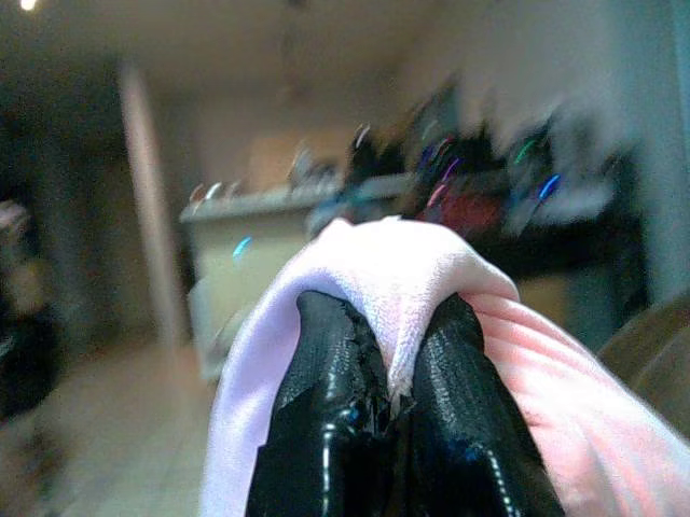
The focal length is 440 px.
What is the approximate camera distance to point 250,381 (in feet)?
0.364

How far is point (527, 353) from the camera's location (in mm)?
98

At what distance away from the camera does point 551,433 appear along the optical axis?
86mm

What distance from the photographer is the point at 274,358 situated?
104 mm

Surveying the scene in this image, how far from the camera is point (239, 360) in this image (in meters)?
0.116

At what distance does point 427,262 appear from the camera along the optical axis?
0.087 metres

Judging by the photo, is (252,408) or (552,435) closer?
(552,435)

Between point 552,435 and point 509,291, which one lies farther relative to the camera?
point 509,291

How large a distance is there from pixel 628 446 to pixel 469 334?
0.048 metres

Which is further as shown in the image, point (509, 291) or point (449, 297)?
point (509, 291)

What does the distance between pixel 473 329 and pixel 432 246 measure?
0.021 metres

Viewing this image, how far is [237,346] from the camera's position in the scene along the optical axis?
0.383 ft

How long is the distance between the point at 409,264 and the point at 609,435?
5.7 cm

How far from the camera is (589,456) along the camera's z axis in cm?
8.6

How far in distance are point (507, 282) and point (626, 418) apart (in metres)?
0.039

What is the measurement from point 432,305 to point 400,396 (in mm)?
21

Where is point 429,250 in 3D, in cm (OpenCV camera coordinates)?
(1.7, -0.1, 9.0)

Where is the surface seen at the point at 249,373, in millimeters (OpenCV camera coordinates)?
(-25, 30, 112)

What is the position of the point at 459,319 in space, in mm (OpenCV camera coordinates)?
(21, 11, 80)

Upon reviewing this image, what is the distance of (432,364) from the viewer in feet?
0.218
